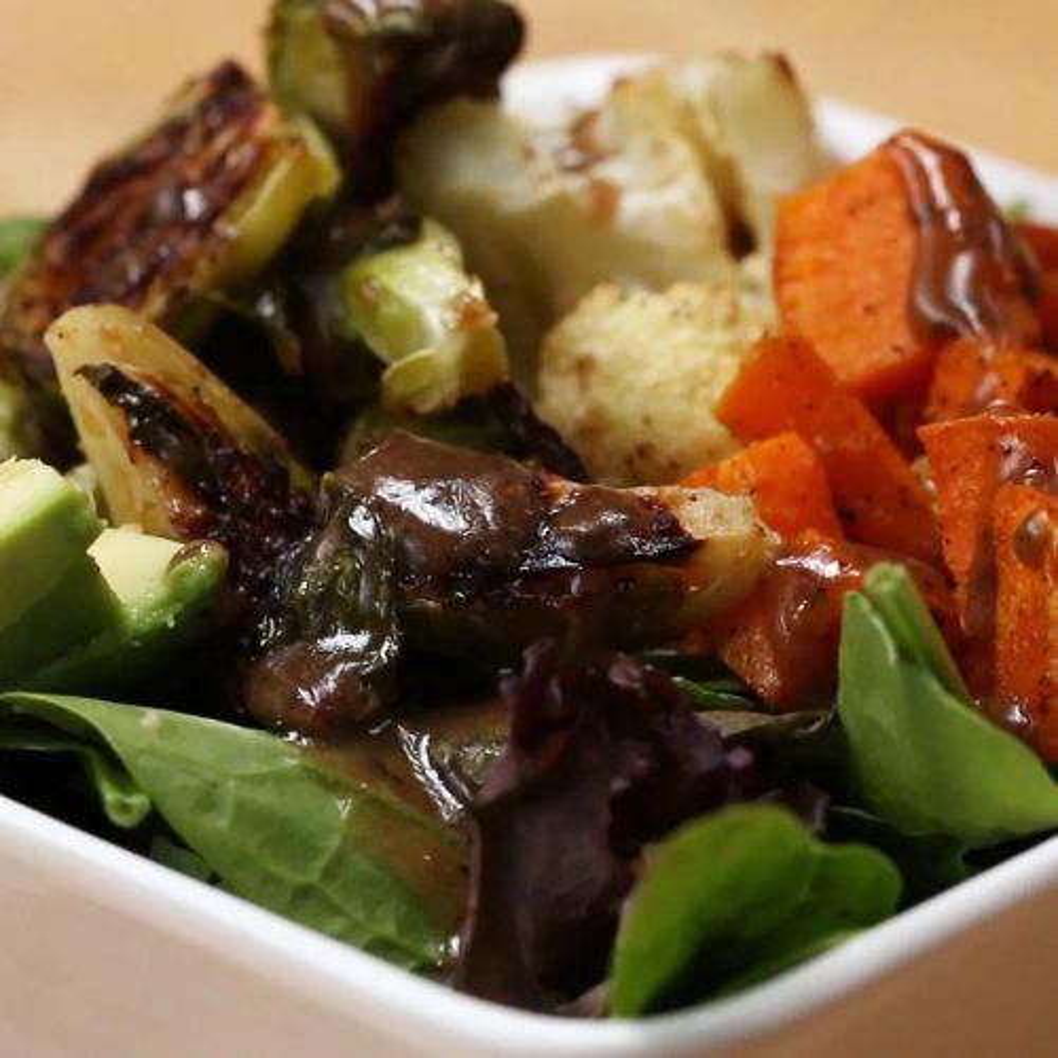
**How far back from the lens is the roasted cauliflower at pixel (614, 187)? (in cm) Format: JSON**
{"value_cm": 34}

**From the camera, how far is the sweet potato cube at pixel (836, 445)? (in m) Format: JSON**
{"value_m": 0.29}

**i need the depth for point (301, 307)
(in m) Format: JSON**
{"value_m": 0.32}

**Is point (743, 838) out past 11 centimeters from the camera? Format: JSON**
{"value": true}

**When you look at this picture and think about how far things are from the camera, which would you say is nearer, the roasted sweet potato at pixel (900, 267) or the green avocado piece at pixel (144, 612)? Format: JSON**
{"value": "green avocado piece"}

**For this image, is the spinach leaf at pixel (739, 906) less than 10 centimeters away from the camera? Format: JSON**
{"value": false}

